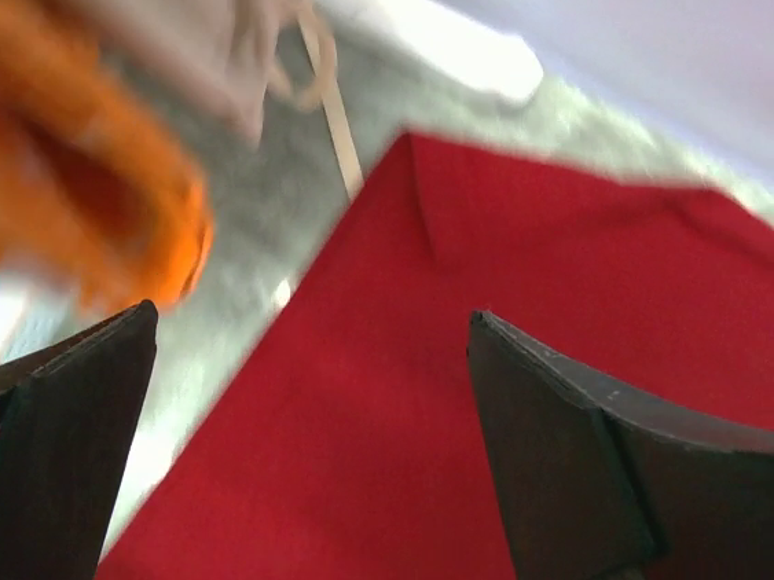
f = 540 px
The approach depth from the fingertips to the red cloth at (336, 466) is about 0.9 centimeters.
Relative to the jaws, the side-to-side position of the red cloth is 0.8 centimeters to the right.
